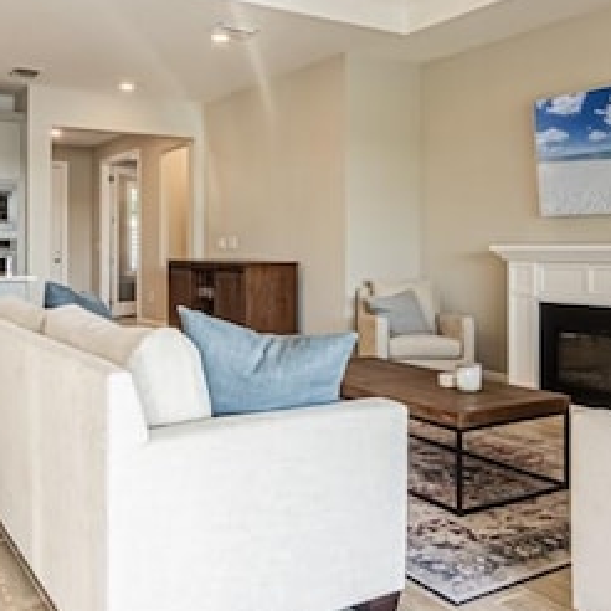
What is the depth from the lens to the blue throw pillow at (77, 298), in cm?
378.3
